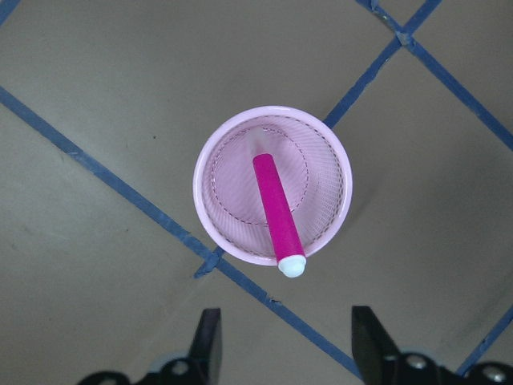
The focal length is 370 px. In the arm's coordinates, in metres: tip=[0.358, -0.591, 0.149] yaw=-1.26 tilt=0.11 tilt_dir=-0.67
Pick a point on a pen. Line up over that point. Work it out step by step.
Pen: pixel (276, 210)
Spot straight below the gripper: (256, 252)
Error right in the image ≈ 0.005 m
Error up in the image ≈ 0.045 m
Image right, in the arm's axes = (cos(yaw), sin(yaw)) = (cos(-1.26), sin(-1.26)) = (0.306, -0.952)
Image up, in the arm's axes = (-sin(yaw), cos(yaw)) = (0.952, 0.306)
Move = error right × image right + error up × image up = 0.005 × (0.306, -0.952) + 0.045 × (0.952, 0.306) = (0.044, 0.009) m
Goal = tip + move = (0.358, -0.591) + (0.044, 0.009) = (0.402, -0.582) m
Length of the move = √(0.044² + 0.009²) = 0.045 m
Lined up already (within 0.02 m)? 0.045 ≥ 0.02, so no
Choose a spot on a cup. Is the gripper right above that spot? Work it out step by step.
Cup: pixel (199, 188)
Spot straight below the gripper: (256, 252)
Error right in the image ≈ -0.039 m
Error up in the image ≈ 0.059 m
Image right, in the arm's axes = (cos(yaw), sin(yaw)) = (cos(-1.26), sin(-1.26)) = (0.306, -0.952)
Image up, in the arm's axes = (-sin(yaw), cos(yaw)) = (0.952, 0.306)
Move = error right × image right + error up × image up = -0.039 × (0.306, -0.952) + 0.059 × (0.952, 0.306) = (0.044, 0.055) m
Goal = tip + move = (0.358, -0.591) + (0.044, 0.055) = (0.402, -0.536) m
Length of the move = √(0.044² + 0.055²) = 0.070 m
Lined up (within 0.02 m)? 0.070 ≥ 0.02, so no
